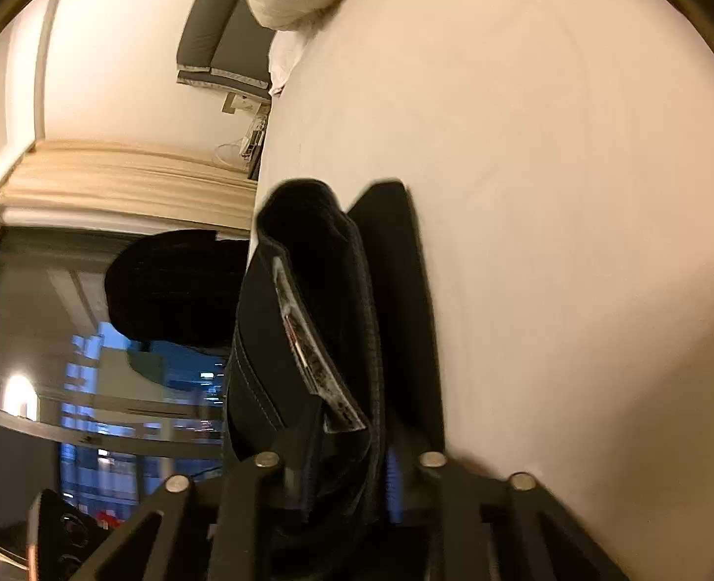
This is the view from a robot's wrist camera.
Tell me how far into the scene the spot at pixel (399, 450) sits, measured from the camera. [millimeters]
~83 millimeters

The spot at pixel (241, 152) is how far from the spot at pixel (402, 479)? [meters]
~2.038 meters

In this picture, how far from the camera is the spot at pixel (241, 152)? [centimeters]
~171.3 centimeters

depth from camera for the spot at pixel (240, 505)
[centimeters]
~5.5 centimeters

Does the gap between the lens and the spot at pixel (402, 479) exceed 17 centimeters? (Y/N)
N

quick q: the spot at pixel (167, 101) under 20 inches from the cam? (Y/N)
N

